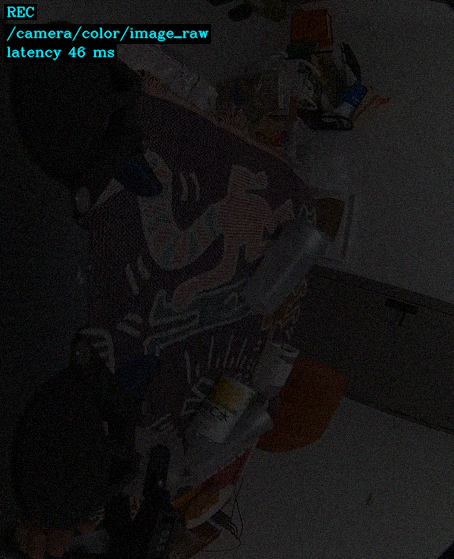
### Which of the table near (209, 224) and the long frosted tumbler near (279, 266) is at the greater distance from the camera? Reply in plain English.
The long frosted tumbler is further.

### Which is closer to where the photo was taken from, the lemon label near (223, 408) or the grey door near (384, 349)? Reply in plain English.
The lemon label is closest.

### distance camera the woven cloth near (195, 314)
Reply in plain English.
That's 32.7 cm.

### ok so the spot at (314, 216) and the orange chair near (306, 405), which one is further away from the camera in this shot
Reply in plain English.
The orange chair near (306, 405) is more distant.

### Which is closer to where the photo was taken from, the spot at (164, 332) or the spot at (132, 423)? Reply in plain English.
the spot at (132, 423)

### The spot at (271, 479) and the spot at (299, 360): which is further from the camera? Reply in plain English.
It would be the spot at (271, 479).

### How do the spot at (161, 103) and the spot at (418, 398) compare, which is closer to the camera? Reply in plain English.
That's the spot at (161, 103).

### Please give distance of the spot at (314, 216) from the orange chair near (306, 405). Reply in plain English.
Around 74.1 cm, point to point.

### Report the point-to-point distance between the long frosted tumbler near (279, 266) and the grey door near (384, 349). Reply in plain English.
157.5 cm

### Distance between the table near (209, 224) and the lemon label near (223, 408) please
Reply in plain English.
It's about 26.9 cm.

